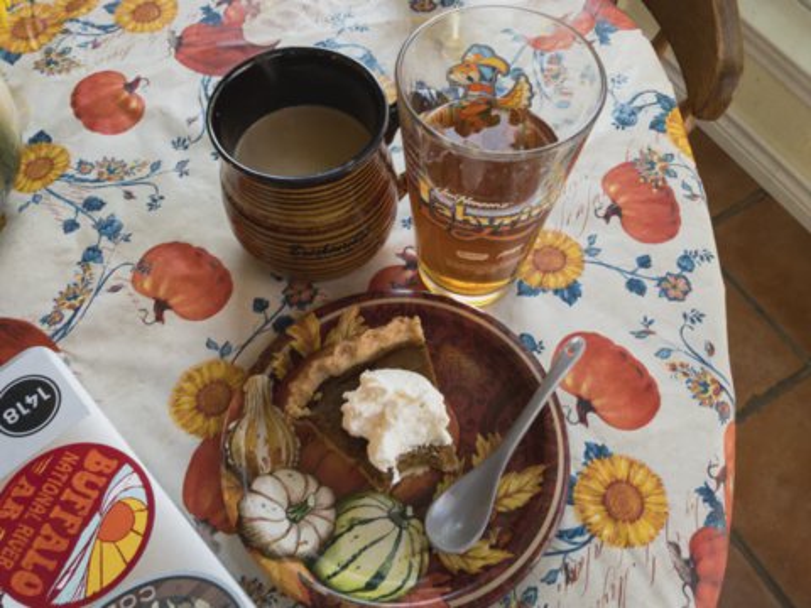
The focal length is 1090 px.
Looking at this photo, what's the depth of the brown ceramic mug, in inches? Digits only.
Answer: 22.2
Quick one: depth of the slice of pumpkin pie, in inches? Digits only.
Answer: 22.0
Let me know whether the metal spoon is farther from the camera than 31in.
Answer: no
For this image, determine the depth of point (619, 402). (in inches) Digits only.
Answer: 23.6
How far are the slice of pumpkin pie seen at (375, 402) and the metal spoon seen at (484, 478) from each other, in inches? Digits only.
Answer: 2.7
In this picture, how far from the camera is point (494, 336), in inches? Digits only.
Answer: 23.4
